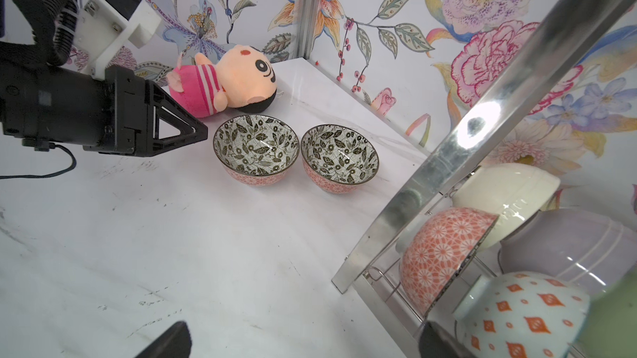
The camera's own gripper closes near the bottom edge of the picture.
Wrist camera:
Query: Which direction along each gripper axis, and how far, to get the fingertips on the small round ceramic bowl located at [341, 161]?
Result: 6.8 cm to the right, 3.7 cm down, 31.7 cm forward
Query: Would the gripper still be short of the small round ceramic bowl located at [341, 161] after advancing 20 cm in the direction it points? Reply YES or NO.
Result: YES
